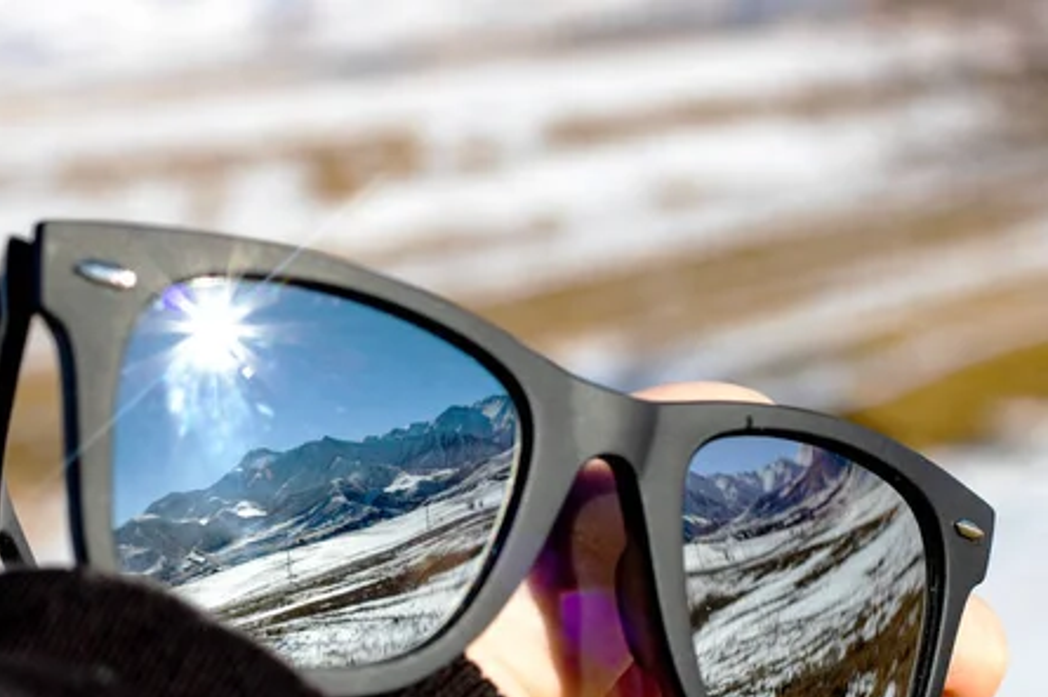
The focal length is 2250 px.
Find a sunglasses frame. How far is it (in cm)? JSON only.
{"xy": [535, 476], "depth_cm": 30.2}
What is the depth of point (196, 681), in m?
0.249
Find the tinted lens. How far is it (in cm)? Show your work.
Location: (307, 467)
Opposite edges: (123, 363), (481, 566)
Apparent span = sqrt((481 - 123)^2 + (566 - 363)^2) = 412 px
Real span: about 5.4 cm
Distance = focal length * real span / apparent span = 2250 * 5.4 / 412 = 29.5 cm
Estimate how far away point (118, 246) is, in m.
0.276
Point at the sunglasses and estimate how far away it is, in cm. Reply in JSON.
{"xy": [465, 490], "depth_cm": 30.4}
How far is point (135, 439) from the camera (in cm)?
27.8
